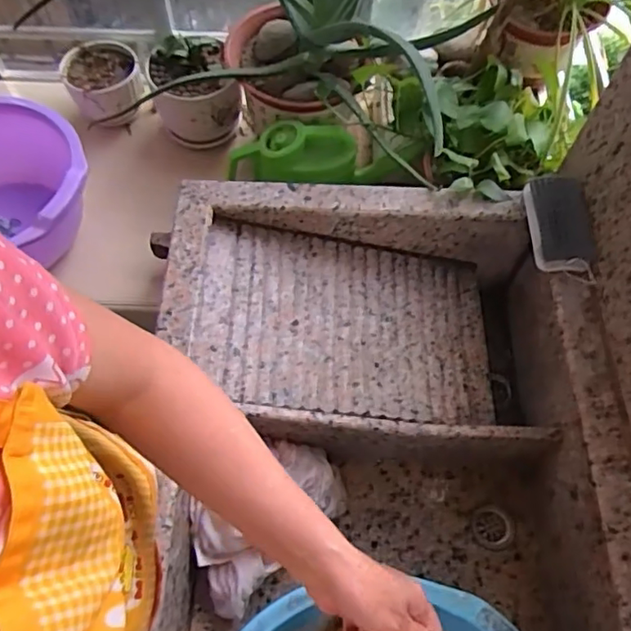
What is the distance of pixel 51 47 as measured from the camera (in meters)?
1.137

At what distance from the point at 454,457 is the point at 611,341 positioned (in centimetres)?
28.2

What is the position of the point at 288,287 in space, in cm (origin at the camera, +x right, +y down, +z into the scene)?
(-3.7, -3.8, 78.0)

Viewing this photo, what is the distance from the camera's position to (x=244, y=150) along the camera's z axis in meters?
0.939

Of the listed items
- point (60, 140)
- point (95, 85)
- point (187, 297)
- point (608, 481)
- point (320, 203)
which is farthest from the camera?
point (95, 85)

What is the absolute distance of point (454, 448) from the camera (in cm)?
84.3

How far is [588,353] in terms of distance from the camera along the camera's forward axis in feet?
2.255

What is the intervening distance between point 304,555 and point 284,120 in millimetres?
724

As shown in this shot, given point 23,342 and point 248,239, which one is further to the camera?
point 248,239

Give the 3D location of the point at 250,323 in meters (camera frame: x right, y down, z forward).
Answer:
(-0.084, 0.010, 0.741)

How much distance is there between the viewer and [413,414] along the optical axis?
74.9 cm

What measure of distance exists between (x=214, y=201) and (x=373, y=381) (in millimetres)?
321

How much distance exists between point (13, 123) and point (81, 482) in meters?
0.896

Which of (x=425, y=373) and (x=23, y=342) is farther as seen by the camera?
(x=425, y=373)

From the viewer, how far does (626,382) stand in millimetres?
647

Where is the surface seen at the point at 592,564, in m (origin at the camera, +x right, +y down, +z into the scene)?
(0.315, 0.284, 0.653)

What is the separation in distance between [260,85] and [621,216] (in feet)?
1.930

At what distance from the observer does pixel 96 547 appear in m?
0.306

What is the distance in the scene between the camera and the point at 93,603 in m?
0.286

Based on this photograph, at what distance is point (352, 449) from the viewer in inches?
32.57

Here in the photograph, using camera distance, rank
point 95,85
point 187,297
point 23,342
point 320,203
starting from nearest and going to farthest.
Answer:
point 23,342
point 187,297
point 320,203
point 95,85

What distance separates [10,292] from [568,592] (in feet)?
2.340
